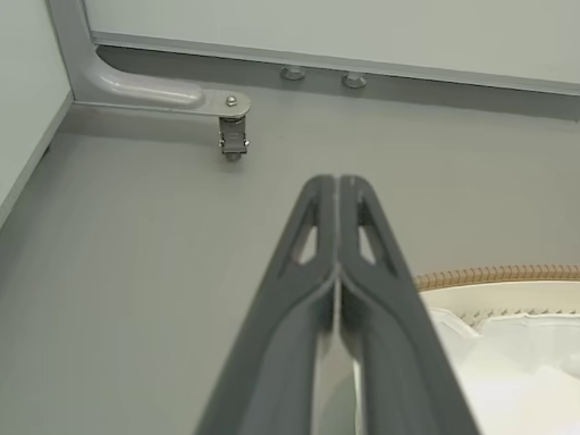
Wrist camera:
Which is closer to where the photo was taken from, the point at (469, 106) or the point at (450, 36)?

the point at (450, 36)

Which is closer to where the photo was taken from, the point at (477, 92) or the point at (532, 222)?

the point at (532, 222)

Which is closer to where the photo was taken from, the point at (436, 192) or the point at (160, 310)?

the point at (160, 310)

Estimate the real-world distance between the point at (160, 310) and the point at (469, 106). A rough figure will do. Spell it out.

five hundred thirty-seven millimetres

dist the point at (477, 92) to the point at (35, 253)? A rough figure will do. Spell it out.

six hundred fifty-three millimetres

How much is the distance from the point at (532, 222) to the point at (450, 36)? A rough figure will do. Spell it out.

two hundred sixty-three millimetres

